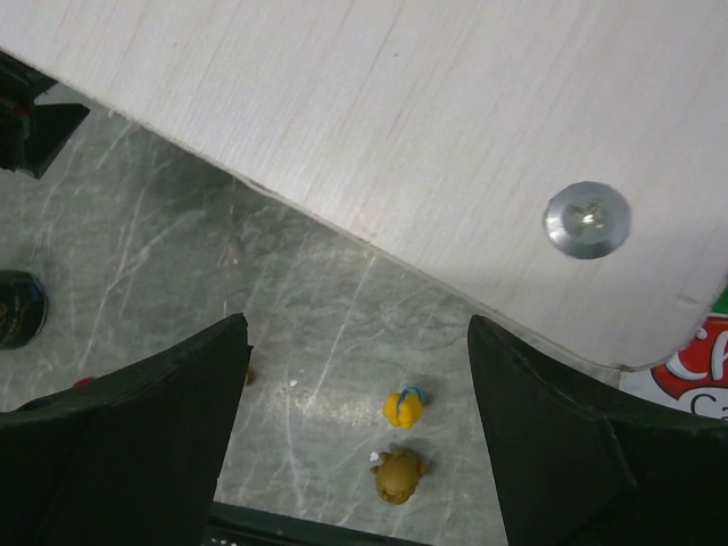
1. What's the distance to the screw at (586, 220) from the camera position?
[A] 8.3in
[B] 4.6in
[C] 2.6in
[C] 2.6in
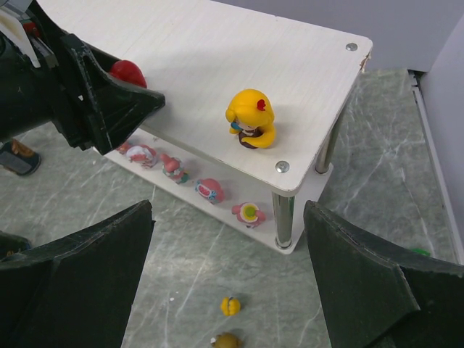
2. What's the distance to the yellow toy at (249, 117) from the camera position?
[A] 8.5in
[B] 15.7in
[A] 8.5in
